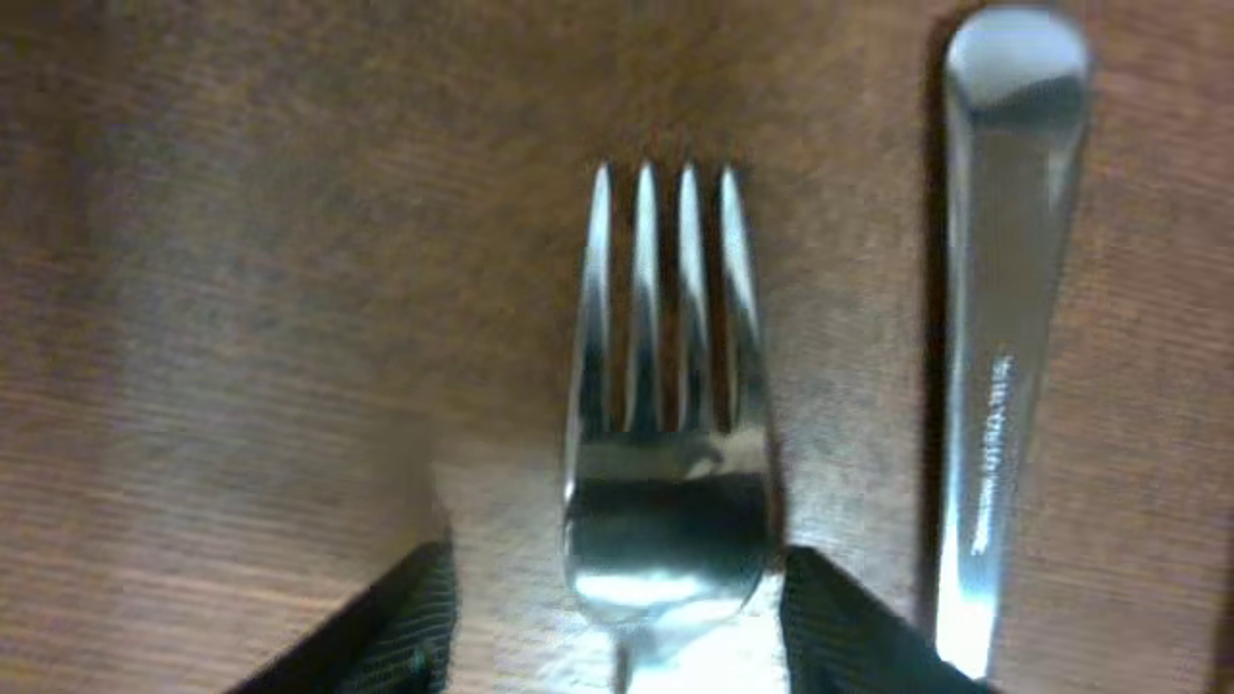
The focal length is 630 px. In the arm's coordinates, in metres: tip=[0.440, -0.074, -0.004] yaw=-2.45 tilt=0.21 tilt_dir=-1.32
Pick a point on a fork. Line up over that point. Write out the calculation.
Fork: at (670, 546)
Spot straight below the gripper: (610, 574)
Error right in the picture: about 0.008 m
Error up in the picture: about 0.009 m
Picture right, in the arm's axes = (cos(yaw), sin(yaw)) = (cos(-2.45), sin(-2.45)) = (-0.770, -0.638)
Picture up, in the arm's axes = (-sin(yaw), cos(yaw)) = (0.638, -0.770)
Move = error right * picture right + error up * picture up = 0.008 * (-0.770, -0.638) + 0.009 * (0.638, -0.770) = (0.000, -0.012) m
New position = tip + move = (0.440, -0.074) + (0.000, -0.012) = (0.440, -0.086) m
Distance to move = sqrt(0.000^2 + (-0.012)^2) = 0.012 m
Lined up already (within 0.02 m)? 0.012 < 0.02, so yes
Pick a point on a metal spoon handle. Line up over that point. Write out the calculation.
Metal spoon handle: at (1017, 54)
Spot straight below the gripper: (610, 574)
Error right in the picture: about 0.055 m
Error up in the picture: about 0.075 m
Picture right, in the arm's axes = (cos(yaw), sin(yaw)) = (cos(-2.45), sin(-2.45)) = (-0.770, -0.638)
Picture up, in the arm's axes = (-sin(yaw), cos(yaw)) = (0.638, -0.770)
Move = error right * picture right + error up * picture up = 0.055 * (-0.770, -0.638) + 0.075 * (0.638, -0.770) = (0.005, -0.093) m
New position = tip + move = (0.440, -0.074) + (0.005, -0.093) = (0.445, -0.167) m
Distance to move = sqrt(0.005^2 + (-0.093)^2) = 0.093 m
Lined up already (within 0.02 m)? 0.093 >= 0.02, so no
